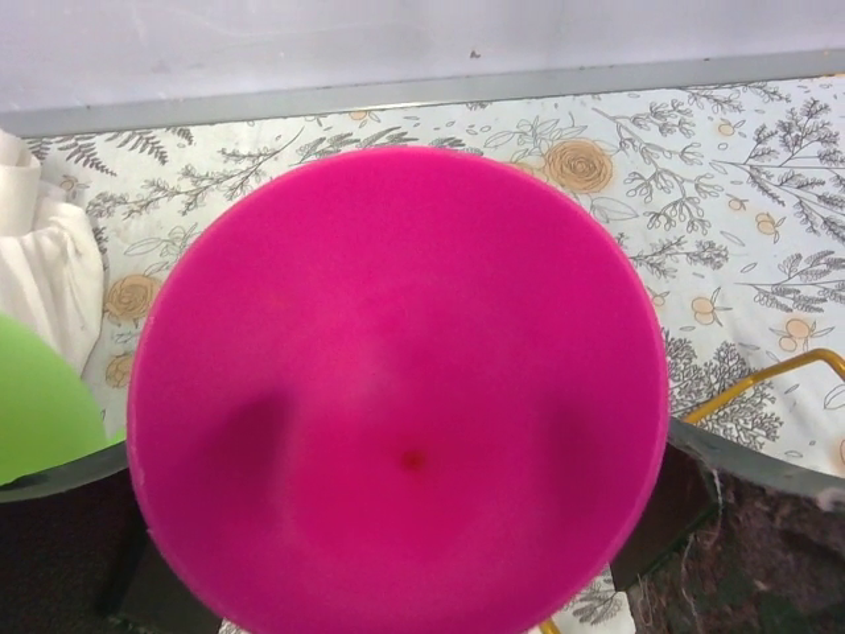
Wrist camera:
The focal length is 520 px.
Would the hand remain short of the white cloth at column 50, row 263 following a 200 millimetres forward move along its axis? (yes/no)
No

How much lateral travel brings the tool tip in line with the white cloth at column 50, row 263? [millimetres] Spell it out.
Left by one hundred eighty-three millimetres

